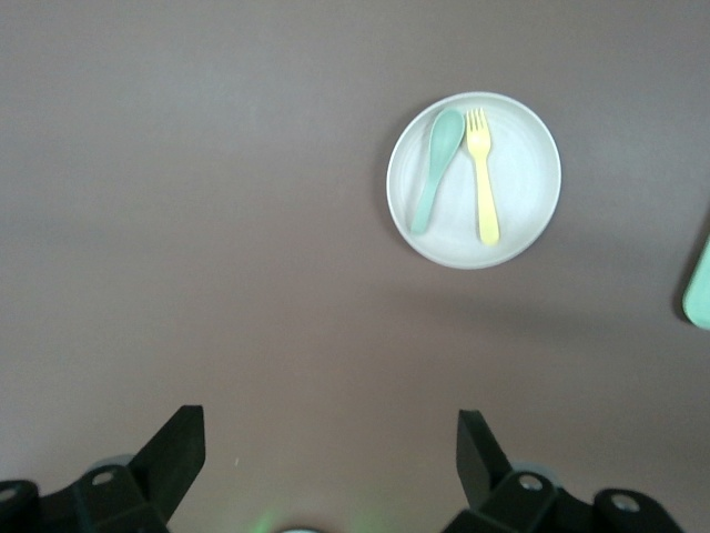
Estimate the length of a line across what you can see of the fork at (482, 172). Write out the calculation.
Real size ≈ 16.1 cm
Opposite edges: (474, 109), (493, 245)
Size in the image = √((493 - 474)² + (245 - 109)²) = 137 px
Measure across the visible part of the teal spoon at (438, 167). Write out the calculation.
Real size ≈ 14.4 cm
Opposite edges: (422, 232), (453, 109)
Size in the image = √((453 - 422)² + (232 - 109)²) = 127 px
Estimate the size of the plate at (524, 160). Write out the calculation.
Real size ≈ 20.5 cm
Opposite edges: (474, 92), (474, 268)
Size in the image = 268 - 92 = 176 px
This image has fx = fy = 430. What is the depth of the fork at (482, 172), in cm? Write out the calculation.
Distance = focal length × real size / size in the image = 430 × 16.1 / 137 = 50.5 cm
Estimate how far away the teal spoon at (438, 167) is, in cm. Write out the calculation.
Distance = focal length × real size / size in the image = 430 × 14.4 / 127 = 48.8 cm
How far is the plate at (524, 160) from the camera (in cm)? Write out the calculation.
Distance = focal length × real size / size in the image = 430 × 20.5 / 176 = 50.1 cm
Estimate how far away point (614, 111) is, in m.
0.491
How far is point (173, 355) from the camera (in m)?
0.604
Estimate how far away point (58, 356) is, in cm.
61.7
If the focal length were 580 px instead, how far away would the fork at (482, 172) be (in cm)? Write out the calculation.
Distance = focal length × real size / size in the image = 580 × 16.1 / 137 = 68.2 cm
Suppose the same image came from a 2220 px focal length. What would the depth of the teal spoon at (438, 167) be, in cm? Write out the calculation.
Distance = focal length × real size / size in the image = 2220 × 14.4 / 127 = 251.7 cm
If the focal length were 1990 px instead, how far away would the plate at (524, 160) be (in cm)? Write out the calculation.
Distance = focal length × real size / size in the image = 1990 × 20.5 / 176 = 231.8 cm
